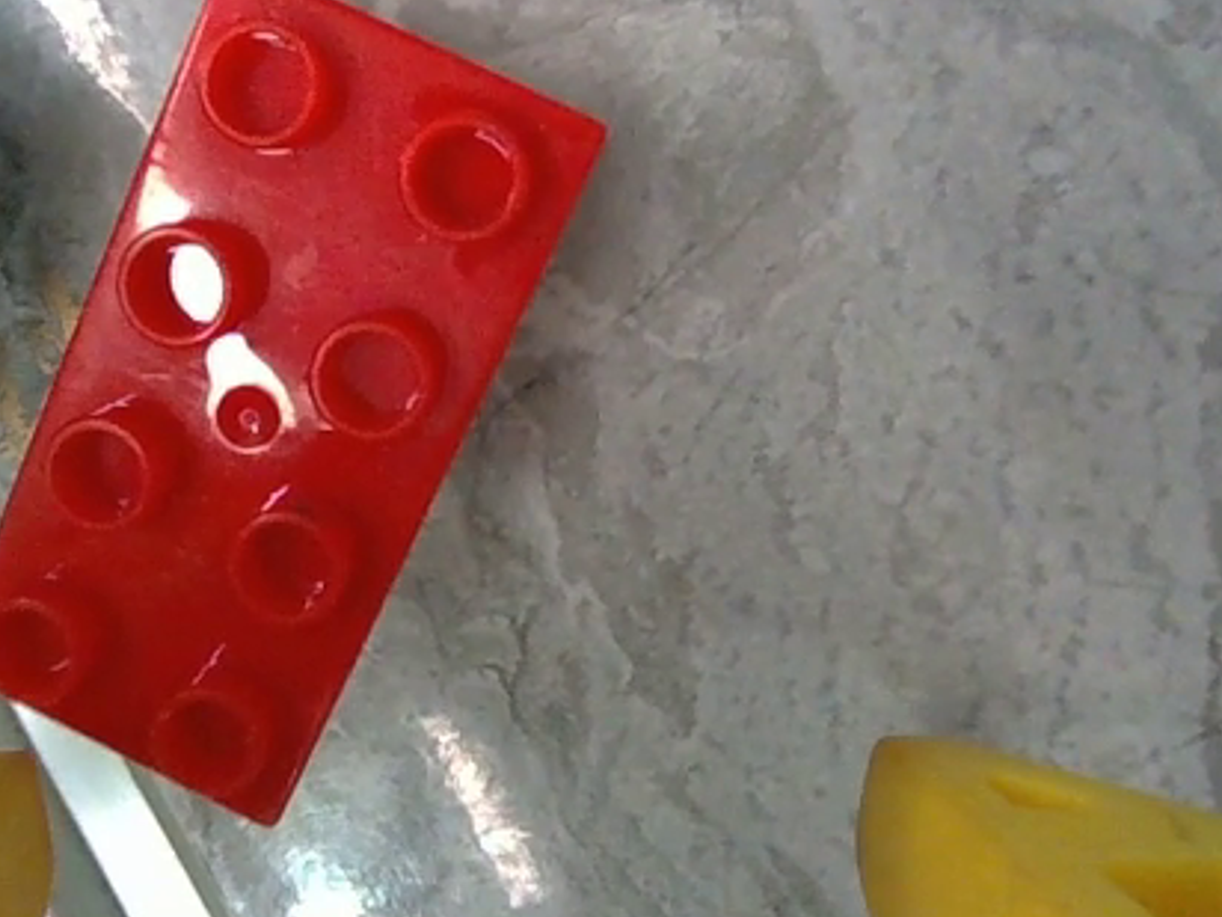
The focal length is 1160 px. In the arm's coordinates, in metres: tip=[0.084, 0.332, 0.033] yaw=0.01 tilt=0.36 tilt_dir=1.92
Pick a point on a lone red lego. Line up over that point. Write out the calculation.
Lone red lego: pixel (277, 378)
Where the gripper would land: (479, 709)
Error right in the image ≈ -0.013 m
Error up in the image ≈ 0.035 m
Image right, in the arm's axes = (cos(yaw), sin(yaw)) = (cos(0.01), sin(0.01)) = (1.000, 0.010)
Image up, in the arm's axes = (-sin(yaw), cos(yaw)) = (-0.010, 1.000)
Move = error right × image right + error up × image up = -0.013 × (1.000, 0.010) + 0.035 × (-0.010, 1.000) = (-0.013, 0.035) m
Target = tip + move = (0.084, 0.332) + (-0.013, 0.035) = (0.071, 0.367) m
Distance to move = √((-0.013)² + 0.035²) = 0.037 m
Lined up before moving (within 0.02 m)? 0.037 ≥ 0.02, so no
